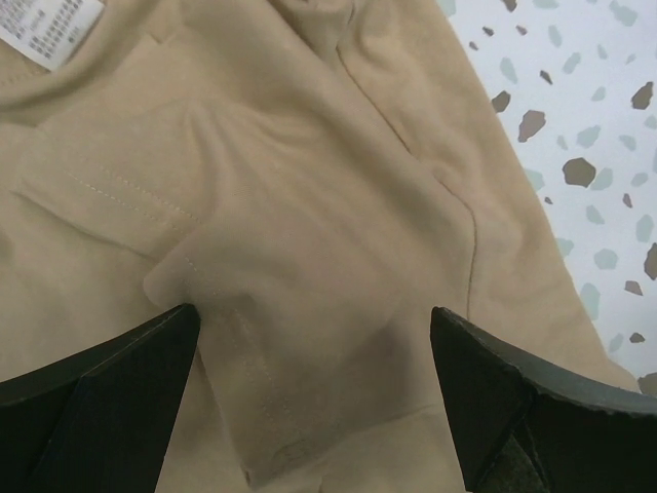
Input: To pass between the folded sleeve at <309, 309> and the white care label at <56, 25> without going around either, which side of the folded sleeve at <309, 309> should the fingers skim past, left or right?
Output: left
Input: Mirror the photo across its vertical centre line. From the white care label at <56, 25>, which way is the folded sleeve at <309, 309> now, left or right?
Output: left
